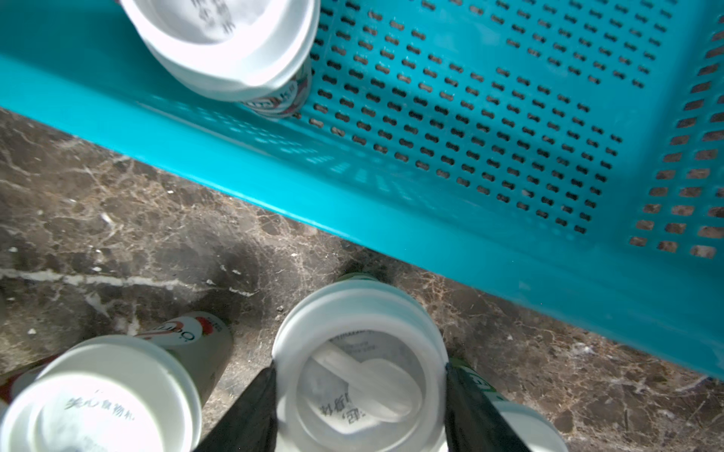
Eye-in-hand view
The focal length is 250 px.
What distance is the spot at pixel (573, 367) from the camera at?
approximately 19.1 cm

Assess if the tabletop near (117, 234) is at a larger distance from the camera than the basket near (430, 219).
yep

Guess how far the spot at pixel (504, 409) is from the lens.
approximately 12.1 cm

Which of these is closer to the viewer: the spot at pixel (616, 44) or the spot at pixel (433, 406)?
the spot at pixel (433, 406)

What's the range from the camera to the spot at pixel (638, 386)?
approximately 19.4 cm

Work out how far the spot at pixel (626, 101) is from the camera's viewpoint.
approximately 17.4 cm

